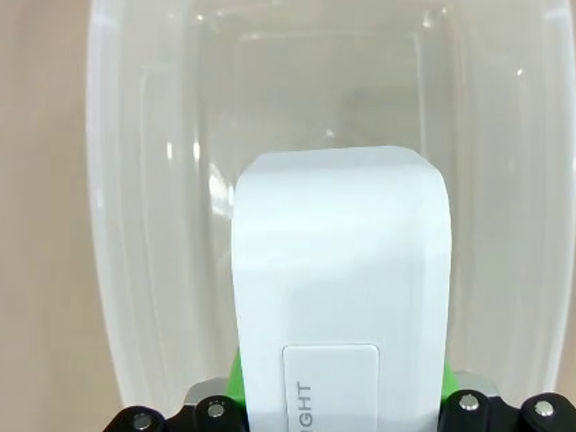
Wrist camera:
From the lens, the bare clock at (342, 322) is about 10 cm away.
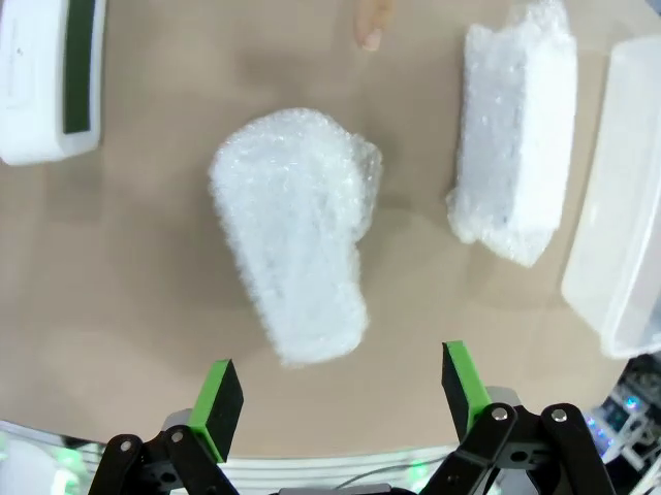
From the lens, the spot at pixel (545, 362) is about 40 cm away.
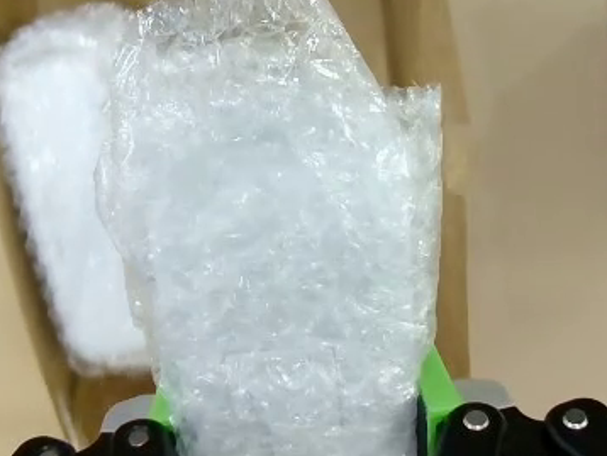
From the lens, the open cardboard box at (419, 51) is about 26 cm away.
